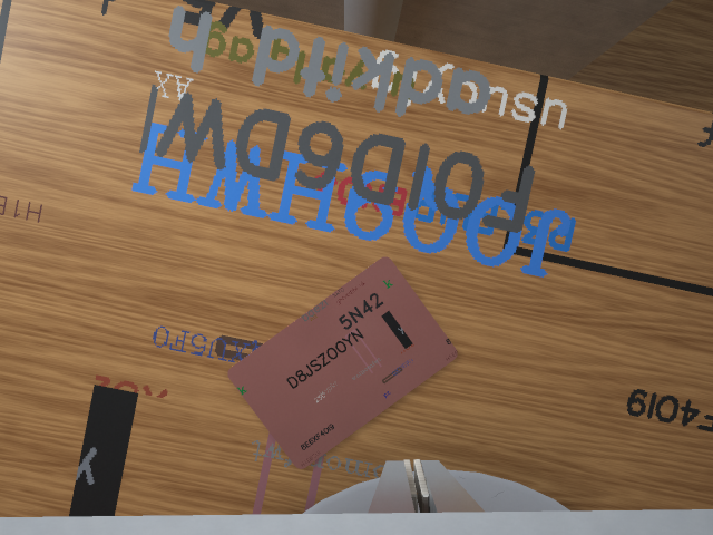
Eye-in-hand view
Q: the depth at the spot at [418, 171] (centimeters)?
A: 21.6 centimeters
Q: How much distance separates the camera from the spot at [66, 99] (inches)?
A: 8.4 inches
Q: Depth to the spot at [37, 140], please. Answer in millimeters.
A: 213 millimeters
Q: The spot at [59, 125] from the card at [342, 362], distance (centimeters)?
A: 15.5 centimeters
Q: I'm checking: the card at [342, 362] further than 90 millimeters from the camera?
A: yes
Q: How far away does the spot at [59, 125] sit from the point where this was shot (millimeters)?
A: 213 millimeters
